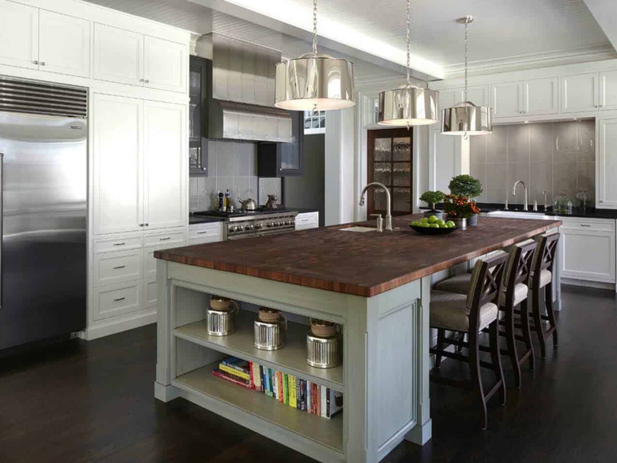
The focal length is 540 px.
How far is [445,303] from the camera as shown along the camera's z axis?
323 cm

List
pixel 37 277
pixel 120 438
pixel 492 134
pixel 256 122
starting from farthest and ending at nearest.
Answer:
pixel 492 134, pixel 256 122, pixel 37 277, pixel 120 438

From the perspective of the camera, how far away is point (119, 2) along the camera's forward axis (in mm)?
4776

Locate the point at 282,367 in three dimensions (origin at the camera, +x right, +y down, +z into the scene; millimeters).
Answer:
(-129, 676, 2673)

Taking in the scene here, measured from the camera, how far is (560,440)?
279 cm

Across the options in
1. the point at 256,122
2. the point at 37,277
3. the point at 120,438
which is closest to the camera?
the point at 120,438

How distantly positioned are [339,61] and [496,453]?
2171 millimetres

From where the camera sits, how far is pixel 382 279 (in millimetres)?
2353

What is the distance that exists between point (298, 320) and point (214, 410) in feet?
2.30

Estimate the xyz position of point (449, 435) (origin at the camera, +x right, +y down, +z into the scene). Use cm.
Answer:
(74, 107, 284)

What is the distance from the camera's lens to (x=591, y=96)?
651cm

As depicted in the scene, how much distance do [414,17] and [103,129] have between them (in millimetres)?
3204

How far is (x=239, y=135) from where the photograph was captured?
5.95 m

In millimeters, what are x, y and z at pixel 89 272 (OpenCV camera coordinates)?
(-1827, 339, 4406)

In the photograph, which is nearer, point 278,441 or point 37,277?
point 278,441

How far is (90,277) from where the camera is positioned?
4.42 meters

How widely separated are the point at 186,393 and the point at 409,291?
152 centimetres

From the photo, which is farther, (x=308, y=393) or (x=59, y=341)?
(x=59, y=341)

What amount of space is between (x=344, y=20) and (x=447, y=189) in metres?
3.11

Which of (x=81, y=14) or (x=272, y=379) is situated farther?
(x=81, y=14)

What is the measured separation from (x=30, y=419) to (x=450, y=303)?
8.14 feet

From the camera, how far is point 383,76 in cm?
797

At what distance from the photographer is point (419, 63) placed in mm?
7125
